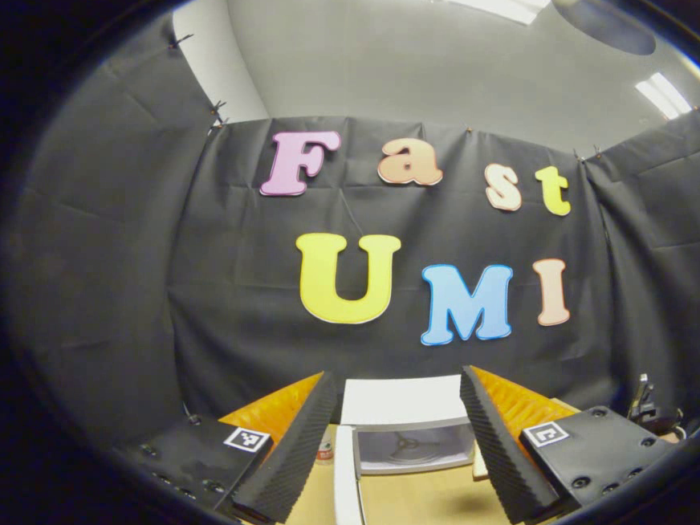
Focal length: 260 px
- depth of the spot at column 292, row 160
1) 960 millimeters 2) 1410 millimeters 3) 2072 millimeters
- 1
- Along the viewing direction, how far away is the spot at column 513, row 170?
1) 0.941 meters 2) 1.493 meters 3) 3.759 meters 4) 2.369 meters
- 1
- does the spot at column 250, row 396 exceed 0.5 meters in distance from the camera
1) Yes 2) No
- 1
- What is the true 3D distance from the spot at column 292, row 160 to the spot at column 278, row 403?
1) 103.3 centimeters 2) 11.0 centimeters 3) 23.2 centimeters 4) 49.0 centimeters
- 1
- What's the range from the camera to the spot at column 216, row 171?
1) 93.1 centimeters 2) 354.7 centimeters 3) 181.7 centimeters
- 1
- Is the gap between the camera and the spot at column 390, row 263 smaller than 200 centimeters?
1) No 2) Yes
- 2
